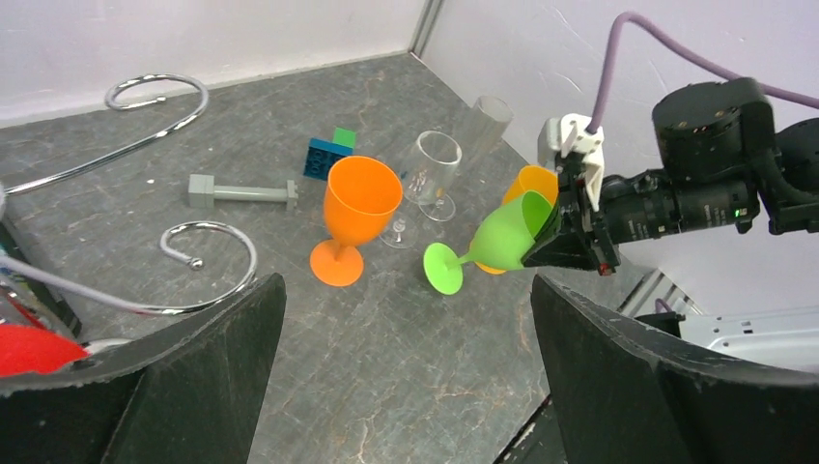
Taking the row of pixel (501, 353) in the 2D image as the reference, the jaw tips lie above it.
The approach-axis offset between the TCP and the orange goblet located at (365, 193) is 28.1 cm.
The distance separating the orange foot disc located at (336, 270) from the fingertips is 43.4 cm.
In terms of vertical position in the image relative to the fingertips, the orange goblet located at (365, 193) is further up.
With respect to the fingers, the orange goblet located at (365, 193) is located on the left.
